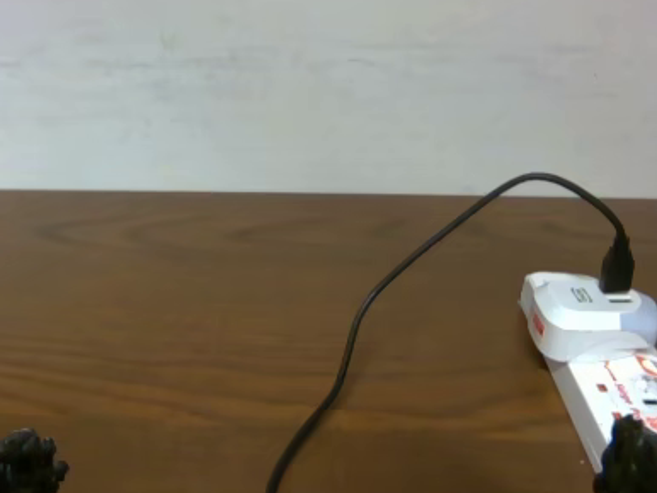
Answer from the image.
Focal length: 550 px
Suppose you stand behind the camera facing the same way. Which shoulder, left or right, is the black plug farther from?
Answer:
left
Is the right half of the image free of the white adapter?
Answer:
no
